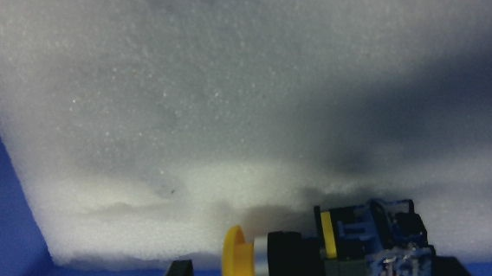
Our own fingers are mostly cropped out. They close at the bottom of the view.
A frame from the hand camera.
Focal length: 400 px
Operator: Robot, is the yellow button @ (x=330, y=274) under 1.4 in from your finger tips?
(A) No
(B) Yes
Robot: (B) Yes
